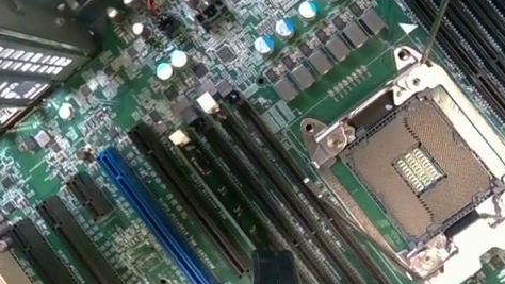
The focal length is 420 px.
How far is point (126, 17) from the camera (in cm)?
21.4
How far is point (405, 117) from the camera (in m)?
0.199
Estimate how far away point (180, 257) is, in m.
0.203
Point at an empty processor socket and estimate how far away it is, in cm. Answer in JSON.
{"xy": [421, 164], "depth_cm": 20.1}
